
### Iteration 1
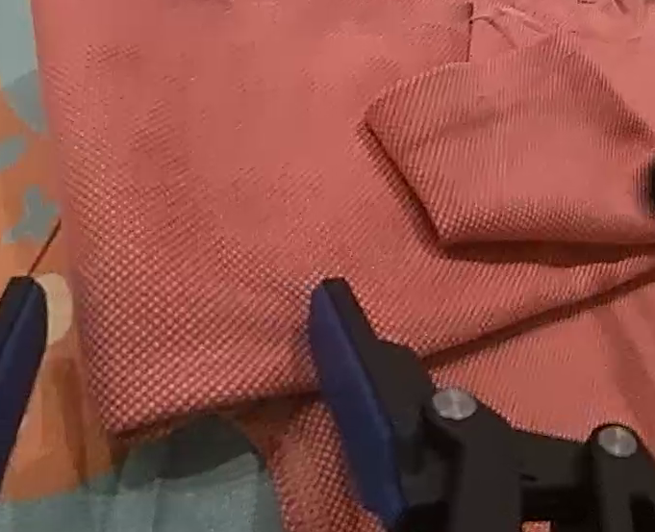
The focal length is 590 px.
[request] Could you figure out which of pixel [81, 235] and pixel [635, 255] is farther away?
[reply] pixel [635, 255]

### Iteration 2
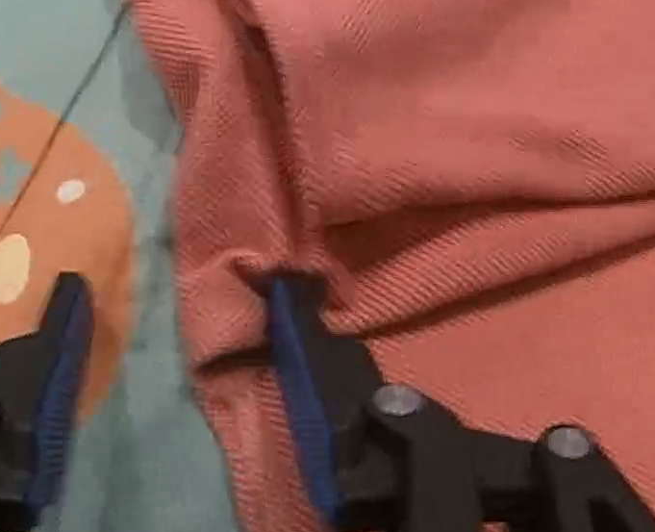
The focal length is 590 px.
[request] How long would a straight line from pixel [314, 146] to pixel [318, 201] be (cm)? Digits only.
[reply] 1.2
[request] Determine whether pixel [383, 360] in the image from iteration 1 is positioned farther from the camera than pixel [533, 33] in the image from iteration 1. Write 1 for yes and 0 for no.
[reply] 0
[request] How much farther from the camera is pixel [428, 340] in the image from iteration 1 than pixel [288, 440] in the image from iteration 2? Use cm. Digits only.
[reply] 2.9
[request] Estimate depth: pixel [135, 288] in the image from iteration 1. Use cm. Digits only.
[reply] 11.0
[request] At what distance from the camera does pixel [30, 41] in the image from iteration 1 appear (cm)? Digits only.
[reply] 17.5
